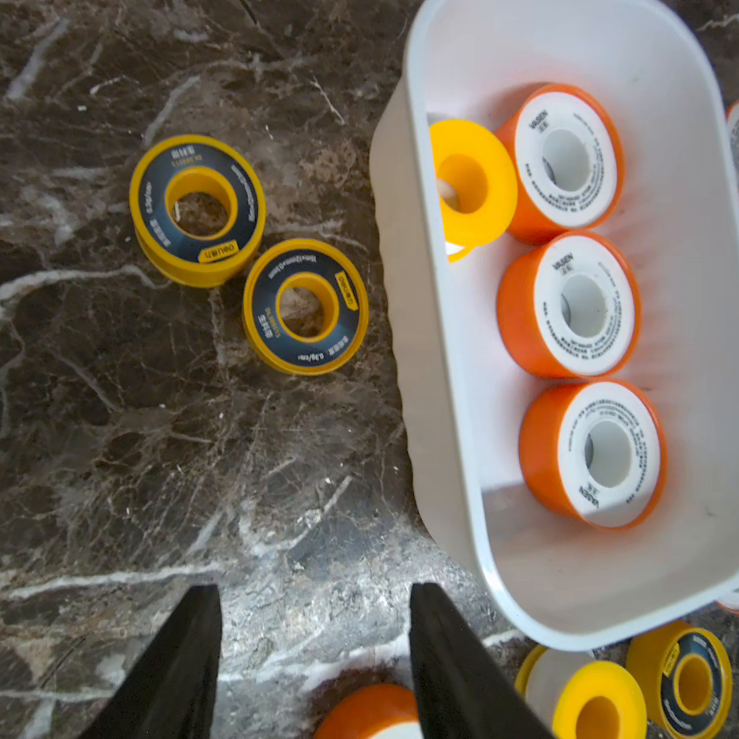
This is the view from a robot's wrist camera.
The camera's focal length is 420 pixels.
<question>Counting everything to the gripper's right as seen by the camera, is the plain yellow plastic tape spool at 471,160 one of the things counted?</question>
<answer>Yes.</answer>
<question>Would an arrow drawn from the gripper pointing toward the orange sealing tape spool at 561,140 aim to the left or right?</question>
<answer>Right.</answer>
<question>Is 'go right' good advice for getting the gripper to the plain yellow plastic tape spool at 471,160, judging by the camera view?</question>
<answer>Yes.</answer>
